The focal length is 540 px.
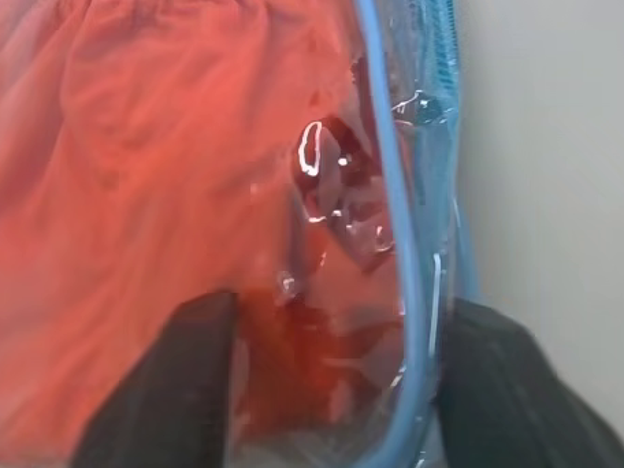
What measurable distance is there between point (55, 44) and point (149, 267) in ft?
0.22

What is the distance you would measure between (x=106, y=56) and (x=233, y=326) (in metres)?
0.08

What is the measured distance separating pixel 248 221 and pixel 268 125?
1.9cm

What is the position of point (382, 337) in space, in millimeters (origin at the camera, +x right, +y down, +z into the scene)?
(12, 17, 88)

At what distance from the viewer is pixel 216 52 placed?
0.12 meters

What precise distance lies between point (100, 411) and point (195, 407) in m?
0.01

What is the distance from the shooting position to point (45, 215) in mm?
123

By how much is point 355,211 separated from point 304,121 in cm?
2.0

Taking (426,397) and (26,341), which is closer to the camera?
(426,397)

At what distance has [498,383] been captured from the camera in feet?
0.22

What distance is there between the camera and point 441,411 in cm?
7.9

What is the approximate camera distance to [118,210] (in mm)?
114

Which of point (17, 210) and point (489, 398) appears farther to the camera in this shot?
point (17, 210)

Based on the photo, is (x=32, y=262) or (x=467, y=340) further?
(x=32, y=262)

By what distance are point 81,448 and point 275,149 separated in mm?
60

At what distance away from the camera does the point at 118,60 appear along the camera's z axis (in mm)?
127

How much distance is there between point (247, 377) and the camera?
91 millimetres

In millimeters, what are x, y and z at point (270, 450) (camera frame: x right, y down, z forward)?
(-7, 38, 90)

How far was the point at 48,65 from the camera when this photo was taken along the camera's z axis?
133 mm

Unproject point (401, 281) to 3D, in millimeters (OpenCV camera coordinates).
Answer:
(14, 7, 83)

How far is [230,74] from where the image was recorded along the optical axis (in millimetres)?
113
